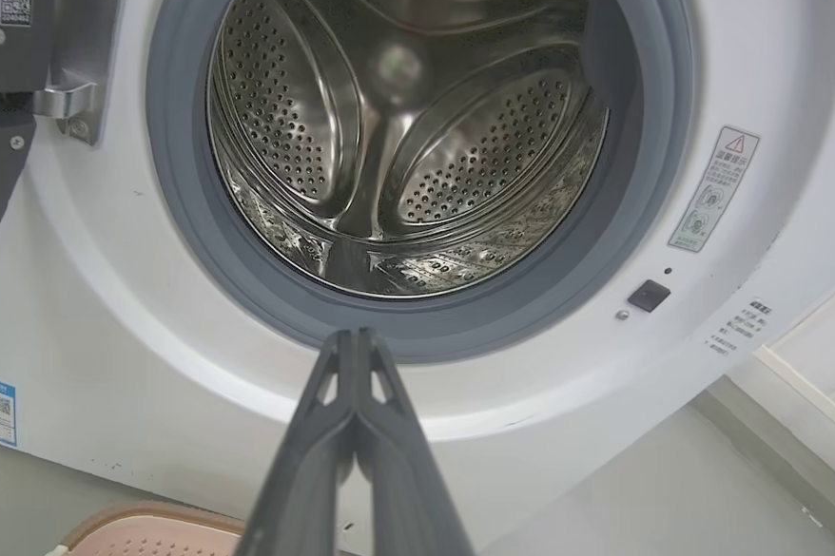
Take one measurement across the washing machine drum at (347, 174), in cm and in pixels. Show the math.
Actual span ≈ 33.8 cm
Opposite edges: (159, 174), (673, 174)
Apparent span = 673 − 159 = 514 px
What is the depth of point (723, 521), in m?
1.04
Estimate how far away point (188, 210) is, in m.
0.34
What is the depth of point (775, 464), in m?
1.35
